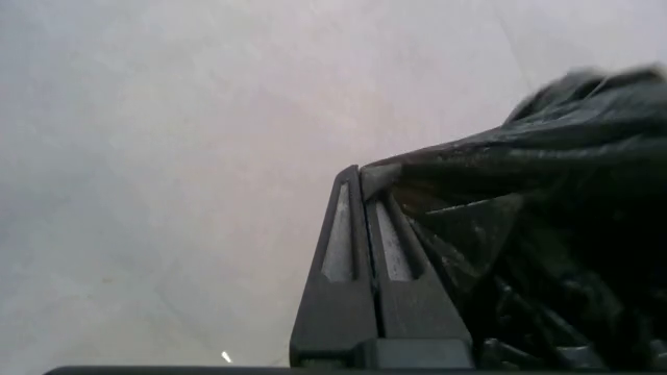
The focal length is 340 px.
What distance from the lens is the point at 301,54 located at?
414 mm

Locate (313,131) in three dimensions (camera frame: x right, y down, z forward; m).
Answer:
(-0.021, -0.070, 0.420)

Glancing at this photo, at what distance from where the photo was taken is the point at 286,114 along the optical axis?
41.6cm

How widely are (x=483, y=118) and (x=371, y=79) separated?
155 mm

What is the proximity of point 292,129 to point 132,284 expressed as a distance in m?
0.268

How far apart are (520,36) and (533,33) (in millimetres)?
19

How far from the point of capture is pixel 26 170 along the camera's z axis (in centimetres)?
39.2

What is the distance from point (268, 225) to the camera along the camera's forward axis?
16.50 inches

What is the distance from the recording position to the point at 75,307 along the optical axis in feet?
1.308

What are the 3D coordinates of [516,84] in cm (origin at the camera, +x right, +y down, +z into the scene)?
(24.5, -13.6, 44.4)

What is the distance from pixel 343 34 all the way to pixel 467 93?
17.5 centimetres

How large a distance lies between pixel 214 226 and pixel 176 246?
51mm

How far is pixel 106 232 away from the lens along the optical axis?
1.315ft

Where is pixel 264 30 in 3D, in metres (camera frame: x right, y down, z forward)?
(-0.080, -0.191, 0.409)

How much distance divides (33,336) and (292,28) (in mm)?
478

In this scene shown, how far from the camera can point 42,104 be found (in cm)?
39.1

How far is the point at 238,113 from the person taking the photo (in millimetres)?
411

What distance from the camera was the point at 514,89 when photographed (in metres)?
0.444
